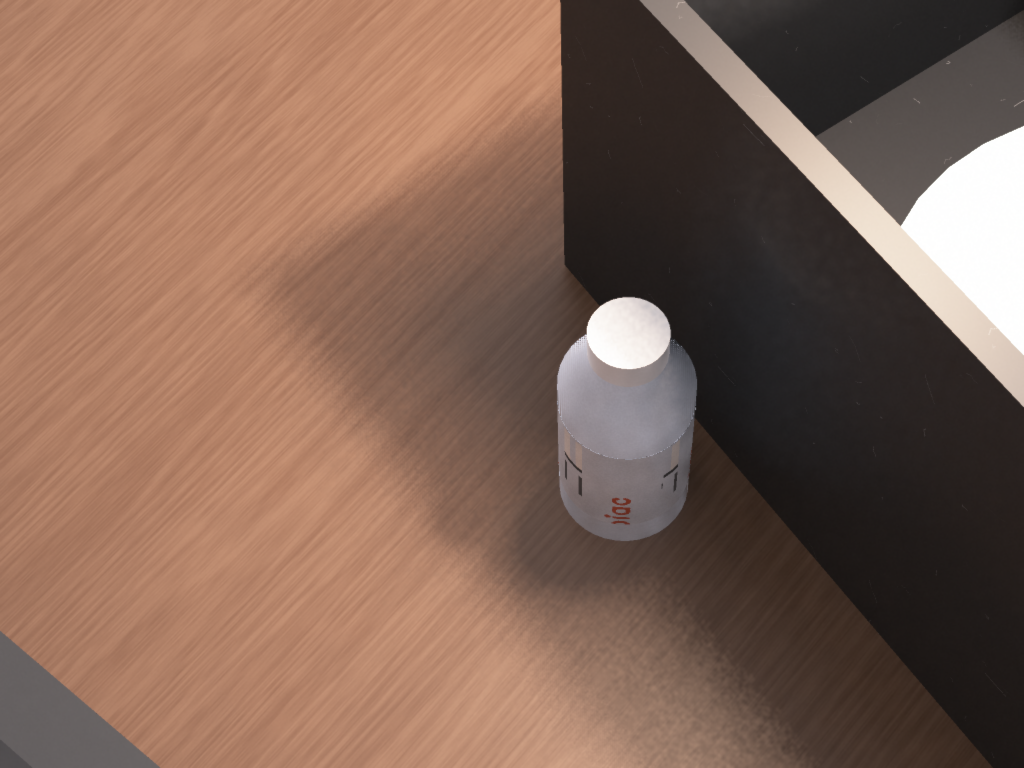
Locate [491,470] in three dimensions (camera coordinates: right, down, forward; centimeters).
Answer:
(-0.8, 3.5, 88.3)

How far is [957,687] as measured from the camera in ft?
2.627

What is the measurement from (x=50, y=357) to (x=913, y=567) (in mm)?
375

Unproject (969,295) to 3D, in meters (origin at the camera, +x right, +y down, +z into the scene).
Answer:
(0.182, -0.035, 0.861)

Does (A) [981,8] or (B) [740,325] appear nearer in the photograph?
(B) [740,325]

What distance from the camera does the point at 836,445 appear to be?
777mm

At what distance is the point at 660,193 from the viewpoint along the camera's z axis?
794mm

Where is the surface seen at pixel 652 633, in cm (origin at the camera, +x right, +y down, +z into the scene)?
(5.5, 9.7, 84.5)

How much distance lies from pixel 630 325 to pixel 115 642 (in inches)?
9.62

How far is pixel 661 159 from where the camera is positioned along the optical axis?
77.6 centimetres

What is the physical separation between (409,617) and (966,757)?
22.0 centimetres

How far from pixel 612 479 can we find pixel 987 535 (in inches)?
6.40

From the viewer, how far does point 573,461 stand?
826 mm

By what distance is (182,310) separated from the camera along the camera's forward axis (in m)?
0.925

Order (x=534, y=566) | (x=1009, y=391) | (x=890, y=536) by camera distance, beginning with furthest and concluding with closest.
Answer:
(x=534, y=566)
(x=890, y=536)
(x=1009, y=391)

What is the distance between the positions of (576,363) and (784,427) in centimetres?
8.3

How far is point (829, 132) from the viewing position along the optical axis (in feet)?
3.139

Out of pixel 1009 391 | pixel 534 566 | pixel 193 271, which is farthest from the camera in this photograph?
pixel 193 271

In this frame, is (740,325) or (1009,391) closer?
(1009,391)

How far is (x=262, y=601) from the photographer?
85.7cm

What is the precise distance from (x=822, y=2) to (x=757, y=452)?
0.184 m

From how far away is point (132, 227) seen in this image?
94.7cm

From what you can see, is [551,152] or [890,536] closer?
[890,536]
